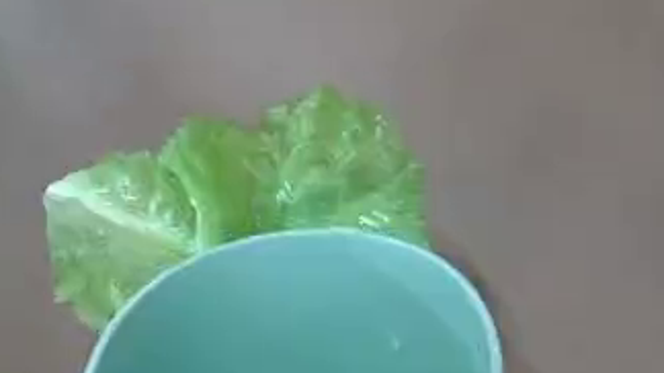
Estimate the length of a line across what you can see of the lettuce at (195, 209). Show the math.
Real span ≈ 15.2 cm
Endpoints: (47, 247), (413, 155)
Span in pixels = √((413 - 47)² + (247 - 155)²) = 377 px
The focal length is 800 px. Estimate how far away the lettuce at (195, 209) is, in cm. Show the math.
Depth = focal length × real span / span in pixels = 800 × 15.2 / 377 = 32.3 cm
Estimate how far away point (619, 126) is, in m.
0.333
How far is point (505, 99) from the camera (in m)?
0.358
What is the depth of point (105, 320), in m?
0.303
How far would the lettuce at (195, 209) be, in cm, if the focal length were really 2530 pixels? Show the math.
Depth = focal length × real span / span in pixels = 2530 × 15.2 / 377 = 102.0 cm
